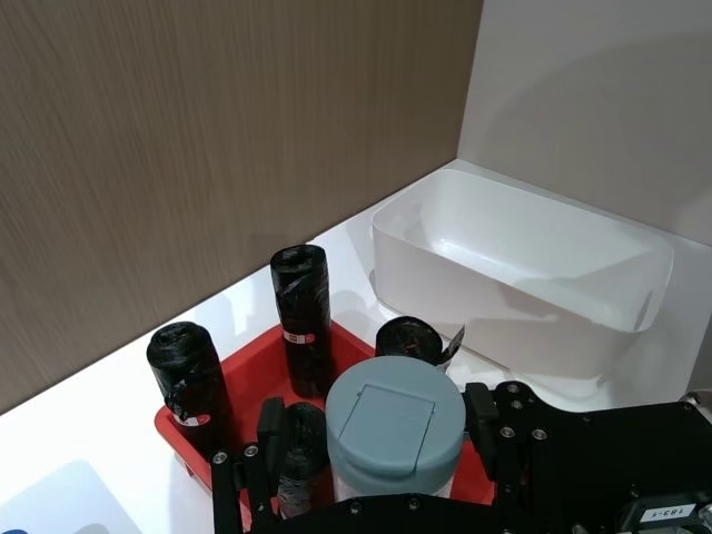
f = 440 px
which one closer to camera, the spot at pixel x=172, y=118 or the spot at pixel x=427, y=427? The spot at pixel x=427, y=427
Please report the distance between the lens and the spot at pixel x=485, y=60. 78.9cm
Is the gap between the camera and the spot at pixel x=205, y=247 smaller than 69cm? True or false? True
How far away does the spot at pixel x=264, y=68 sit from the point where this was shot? 48.1cm
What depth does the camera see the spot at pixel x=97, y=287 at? 44.3cm
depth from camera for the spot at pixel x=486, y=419 16.4cm
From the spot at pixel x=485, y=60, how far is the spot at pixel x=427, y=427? 78.7cm
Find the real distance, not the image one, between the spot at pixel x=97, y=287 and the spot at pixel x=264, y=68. 29.1cm
